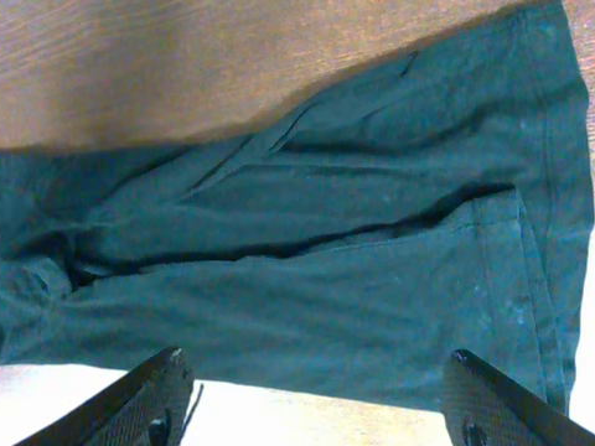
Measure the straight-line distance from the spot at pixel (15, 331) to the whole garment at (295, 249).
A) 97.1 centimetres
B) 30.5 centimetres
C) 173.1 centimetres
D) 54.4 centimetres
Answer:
B) 30.5 centimetres
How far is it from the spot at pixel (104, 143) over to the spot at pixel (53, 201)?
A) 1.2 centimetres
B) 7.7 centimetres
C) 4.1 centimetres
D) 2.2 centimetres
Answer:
B) 7.7 centimetres
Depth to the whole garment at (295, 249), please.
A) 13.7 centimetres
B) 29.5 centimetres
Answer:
B) 29.5 centimetres
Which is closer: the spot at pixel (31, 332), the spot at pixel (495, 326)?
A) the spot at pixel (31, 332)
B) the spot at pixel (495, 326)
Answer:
B) the spot at pixel (495, 326)
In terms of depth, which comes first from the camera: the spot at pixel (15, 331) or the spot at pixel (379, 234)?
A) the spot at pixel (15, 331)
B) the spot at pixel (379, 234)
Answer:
B) the spot at pixel (379, 234)
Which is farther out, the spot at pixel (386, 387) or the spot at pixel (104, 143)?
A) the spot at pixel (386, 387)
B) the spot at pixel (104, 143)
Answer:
B) the spot at pixel (104, 143)
